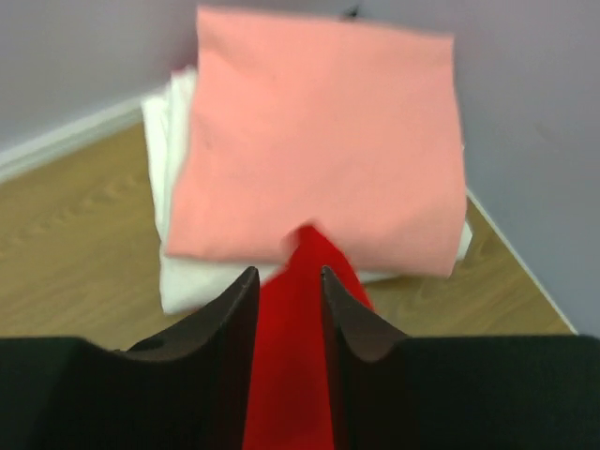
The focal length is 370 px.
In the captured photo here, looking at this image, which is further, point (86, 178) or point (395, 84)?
point (86, 178)

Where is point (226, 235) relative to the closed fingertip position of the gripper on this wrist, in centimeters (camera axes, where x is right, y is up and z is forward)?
(-5.0, 1.3, 12.1)

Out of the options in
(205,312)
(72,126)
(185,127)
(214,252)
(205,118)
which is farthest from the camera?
(72,126)

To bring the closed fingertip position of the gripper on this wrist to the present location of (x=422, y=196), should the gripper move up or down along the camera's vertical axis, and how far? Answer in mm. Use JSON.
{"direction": "up", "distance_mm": 43}

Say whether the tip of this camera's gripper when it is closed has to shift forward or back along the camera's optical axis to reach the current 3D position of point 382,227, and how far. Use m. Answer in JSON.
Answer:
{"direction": "forward", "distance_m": 0.131}

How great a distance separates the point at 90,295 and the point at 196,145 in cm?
16.2

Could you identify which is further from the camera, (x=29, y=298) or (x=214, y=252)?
(x=29, y=298)

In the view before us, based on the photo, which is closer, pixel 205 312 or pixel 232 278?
pixel 205 312

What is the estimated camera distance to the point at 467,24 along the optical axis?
1.112 ft

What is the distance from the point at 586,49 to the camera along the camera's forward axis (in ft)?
0.870

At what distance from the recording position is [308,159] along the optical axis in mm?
292

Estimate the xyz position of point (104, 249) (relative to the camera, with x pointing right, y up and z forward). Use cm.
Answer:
(-18.0, -2.1, 33.2)

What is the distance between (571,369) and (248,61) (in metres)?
0.330

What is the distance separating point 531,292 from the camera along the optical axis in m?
0.355

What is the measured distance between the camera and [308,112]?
0.998 ft

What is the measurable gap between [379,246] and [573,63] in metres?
0.203

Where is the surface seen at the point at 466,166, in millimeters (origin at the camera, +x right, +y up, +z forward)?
(184, 68, 411)

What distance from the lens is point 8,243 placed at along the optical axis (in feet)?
1.072

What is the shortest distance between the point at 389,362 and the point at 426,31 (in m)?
0.428

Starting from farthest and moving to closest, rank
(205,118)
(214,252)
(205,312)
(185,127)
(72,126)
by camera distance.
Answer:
1. (72,126)
2. (185,127)
3. (205,118)
4. (214,252)
5. (205,312)

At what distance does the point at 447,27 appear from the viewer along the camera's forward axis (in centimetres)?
35.9

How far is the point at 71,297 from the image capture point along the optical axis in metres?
0.317

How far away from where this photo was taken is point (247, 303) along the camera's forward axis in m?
0.112

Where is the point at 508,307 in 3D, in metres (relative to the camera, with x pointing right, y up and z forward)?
(0.197, -0.076, 0.348)

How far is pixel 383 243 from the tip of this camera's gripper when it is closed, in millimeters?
148

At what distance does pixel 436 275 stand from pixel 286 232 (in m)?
0.129

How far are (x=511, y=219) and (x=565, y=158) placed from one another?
0.085 metres
